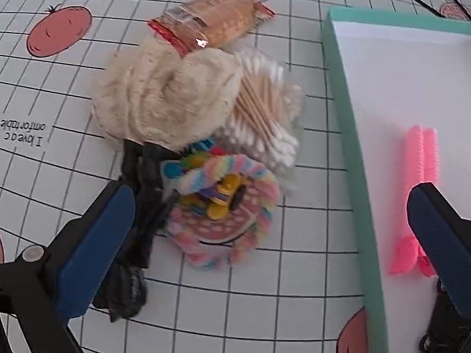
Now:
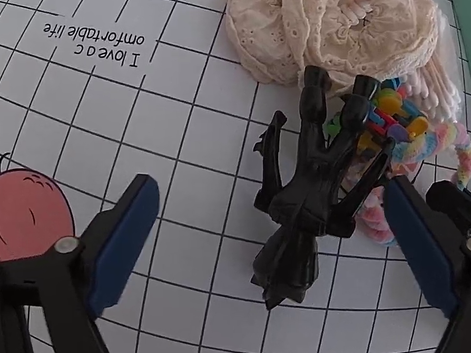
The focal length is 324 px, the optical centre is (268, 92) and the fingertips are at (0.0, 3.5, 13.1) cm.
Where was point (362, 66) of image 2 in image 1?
[170, 134]
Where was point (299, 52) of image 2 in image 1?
[126, 129]
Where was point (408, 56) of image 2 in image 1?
[198, 122]
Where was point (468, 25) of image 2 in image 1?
[331, 64]
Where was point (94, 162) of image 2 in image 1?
[14, 212]
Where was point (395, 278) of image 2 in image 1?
[241, 310]
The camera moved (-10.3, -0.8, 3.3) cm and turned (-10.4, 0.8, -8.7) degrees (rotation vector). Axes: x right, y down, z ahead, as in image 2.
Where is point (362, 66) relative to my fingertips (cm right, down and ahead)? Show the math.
Same point in image 1: (170, 134)
Lens distortion: small
With the camera's turn undone = (170, 134) rotated by (10.4, -0.8, 8.7) degrees = (165, 60)
Shift in x = 165 - 362 = -197 px
Pixels from centre = 165 - 268 = -103 px
Depth = (focal length * move right - pixels from centre * move ahead) / shift = (324 * (-10.3) - (-103) * 3.3) / (-197) = (-3337.2 - (-339.9)) / (-197) = -2997.3 / (-197) = 15.2 cm
Right of the camera = (x - centre x) * depth / focal length = (362 - 268) * 15.2 / 324 = 4.4 cm
Down from the camera = (y - centre y) * depth / focal length = (66 - 92) * 15.2 / 324 = -1.2 cm
Offset = (right, down, depth) - fingertips = (4.4, -1.2, 15.2) - (0.0, 3.5, 13.1) = (4.4, -4.7, 2.1) cm
Between the fingers? no
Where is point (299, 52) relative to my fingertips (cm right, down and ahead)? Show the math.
Same point in image 1: (126, 129)
Lens distortion: too large to triangulate
Depth by eye ~ 14.7 cm
Right of the camera = (x - centre x) * depth / focal length = (299 - 268) * 14.7 / 324 = 1.4 cm
Down from the camera = (y - centre y) * depth / focal length = (52 - 92) * 14.7 / 324 = -1.8 cm
Offset = (right, down, depth) - fingertips = (1.4, -1.8, 14.7) - (0.0, 3.5, 13.1) = (1.4, -5.3, 1.6) cm
Between the fingers? no
